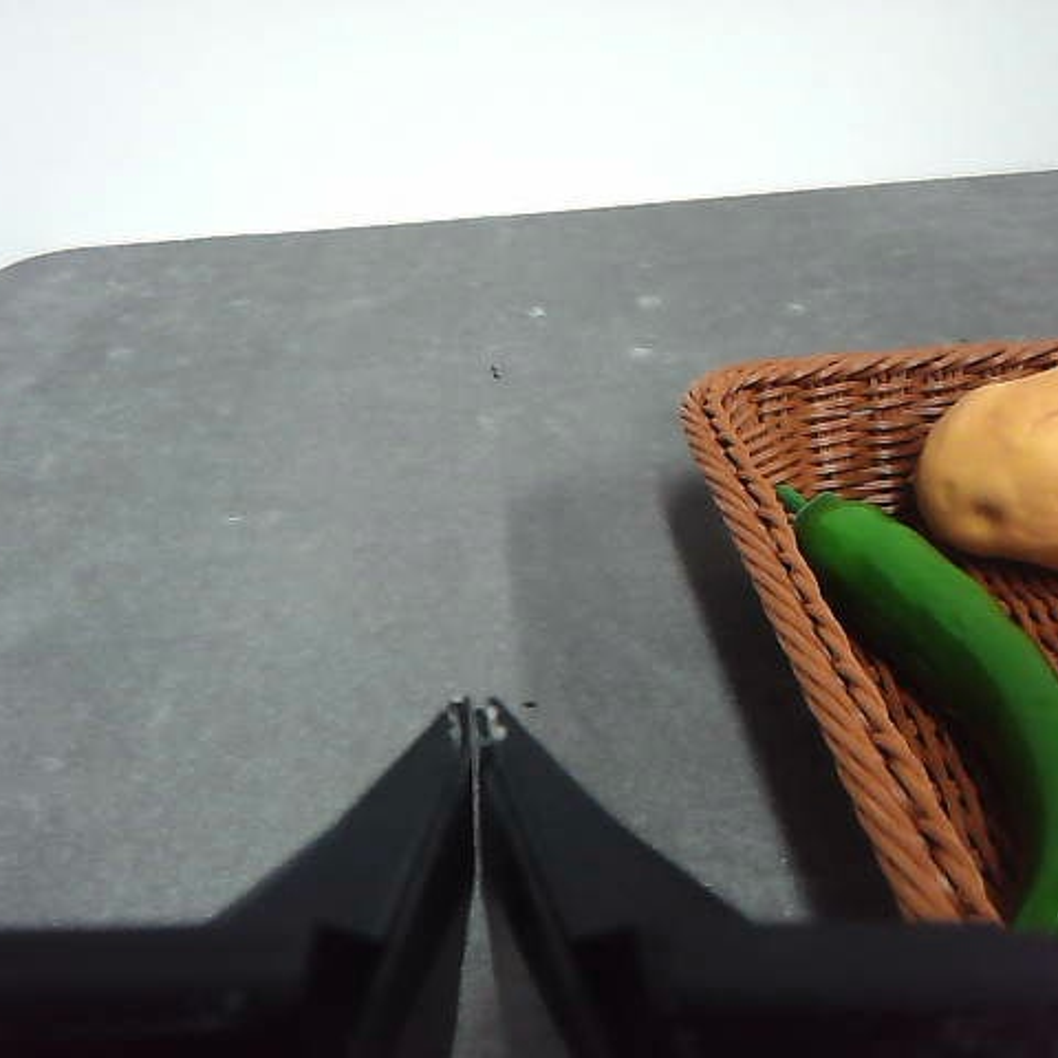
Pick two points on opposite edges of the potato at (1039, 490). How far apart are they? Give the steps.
Actual size: about 5.7 cm
Opposite edges: (1039, 373), (1039, 563)
Apparent size = 563 - 373 = 190 px
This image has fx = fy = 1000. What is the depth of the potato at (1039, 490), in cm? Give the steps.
Depth = focal length * actual size / apparent size = 1000 * 5.7 / 190 = 30.0 cm
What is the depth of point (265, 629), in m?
0.34
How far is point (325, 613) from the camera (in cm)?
34.9
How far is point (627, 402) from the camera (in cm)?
47.4
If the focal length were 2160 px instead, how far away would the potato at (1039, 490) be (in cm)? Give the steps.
Depth = focal length * actual size / apparent size = 2160 * 5.7 / 190 = 64.8 cm
